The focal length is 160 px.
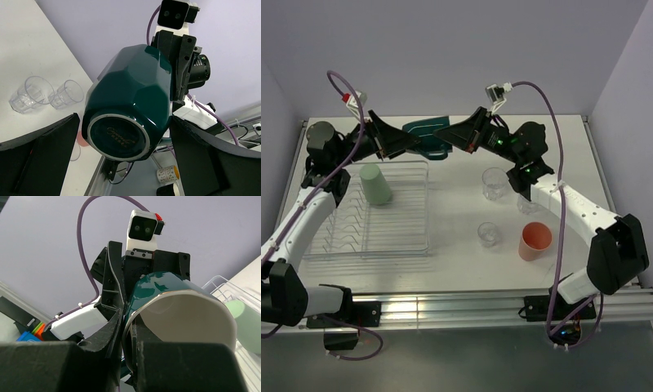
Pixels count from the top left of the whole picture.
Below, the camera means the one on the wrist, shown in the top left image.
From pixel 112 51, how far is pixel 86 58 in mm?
142

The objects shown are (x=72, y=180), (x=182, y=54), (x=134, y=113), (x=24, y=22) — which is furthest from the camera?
(x=24, y=22)

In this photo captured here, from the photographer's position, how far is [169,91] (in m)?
0.136

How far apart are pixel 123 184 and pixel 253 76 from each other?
0.755 meters

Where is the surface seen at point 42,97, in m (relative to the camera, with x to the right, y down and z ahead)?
(-0.279, -0.005, 0.507)

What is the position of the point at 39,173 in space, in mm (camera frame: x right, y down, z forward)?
(-50, 41, 87)

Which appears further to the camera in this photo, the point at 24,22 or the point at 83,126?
the point at 24,22

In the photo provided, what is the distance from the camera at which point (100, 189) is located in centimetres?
56.1

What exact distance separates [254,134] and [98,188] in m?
0.737

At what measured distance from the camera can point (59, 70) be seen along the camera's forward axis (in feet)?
2.125

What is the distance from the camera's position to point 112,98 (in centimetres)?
10.4

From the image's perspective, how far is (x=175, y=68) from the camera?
0.667ft

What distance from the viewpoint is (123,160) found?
12.1 cm

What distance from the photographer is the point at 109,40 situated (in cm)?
76.8

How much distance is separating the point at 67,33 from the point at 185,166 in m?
0.848

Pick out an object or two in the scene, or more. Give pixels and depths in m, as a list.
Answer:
- teal mug (130,110): 0.099 m

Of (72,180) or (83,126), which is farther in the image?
(72,180)

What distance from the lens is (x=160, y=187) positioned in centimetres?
91.3
